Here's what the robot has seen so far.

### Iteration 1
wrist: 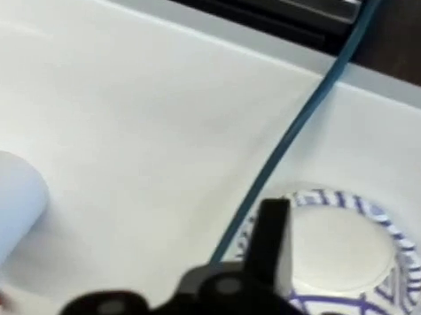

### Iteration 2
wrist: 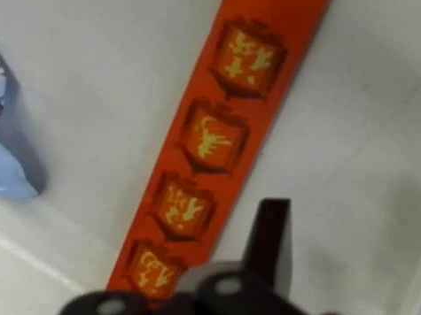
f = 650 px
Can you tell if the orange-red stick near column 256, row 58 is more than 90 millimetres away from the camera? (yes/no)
yes

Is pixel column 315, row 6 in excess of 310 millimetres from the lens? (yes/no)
no

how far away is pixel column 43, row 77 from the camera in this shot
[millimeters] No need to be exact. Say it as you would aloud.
two hundred twenty millimetres

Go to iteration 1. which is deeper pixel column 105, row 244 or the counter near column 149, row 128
pixel column 105, row 244

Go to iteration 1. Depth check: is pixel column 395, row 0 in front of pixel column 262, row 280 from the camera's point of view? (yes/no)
no

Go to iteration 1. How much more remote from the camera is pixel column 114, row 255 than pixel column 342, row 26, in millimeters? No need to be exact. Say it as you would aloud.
one hundred thirty-four millimetres

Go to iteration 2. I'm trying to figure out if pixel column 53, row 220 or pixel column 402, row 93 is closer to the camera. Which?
pixel column 402, row 93

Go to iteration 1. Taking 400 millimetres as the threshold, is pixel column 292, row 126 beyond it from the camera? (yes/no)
yes

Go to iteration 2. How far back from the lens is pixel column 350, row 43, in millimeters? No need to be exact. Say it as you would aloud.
one hundred eighty-two millimetres

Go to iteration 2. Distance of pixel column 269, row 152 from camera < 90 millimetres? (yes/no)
no

